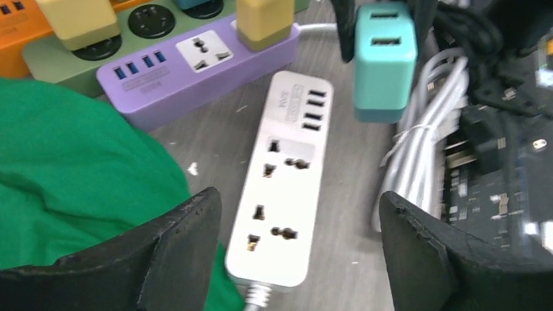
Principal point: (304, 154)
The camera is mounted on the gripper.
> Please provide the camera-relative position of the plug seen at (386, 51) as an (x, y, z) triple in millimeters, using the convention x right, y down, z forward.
(35, -44, 147)
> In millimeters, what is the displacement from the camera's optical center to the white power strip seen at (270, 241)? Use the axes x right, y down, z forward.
(-21, 53, 213)
